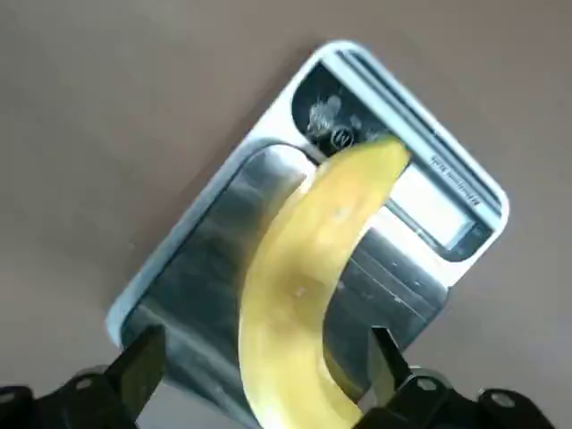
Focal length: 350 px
<question>Work out which of the banana at (299, 296) and the point at (164, 404) is closer to the camera.</question>
<answer>The banana at (299, 296)</answer>
<question>What's the range from the camera to the scale at (200, 268)?</question>
<answer>183 millimetres</answer>
<question>Could you estimate how far the point at (474, 185) is from the camera?</question>
<answer>188 millimetres</answer>
<question>Compute the depth of the point at (63, 34) in camera coordinates.</question>
<answer>174 millimetres</answer>
<question>please estimate depth for the point at (122, 227)</question>
<answer>200 millimetres</answer>
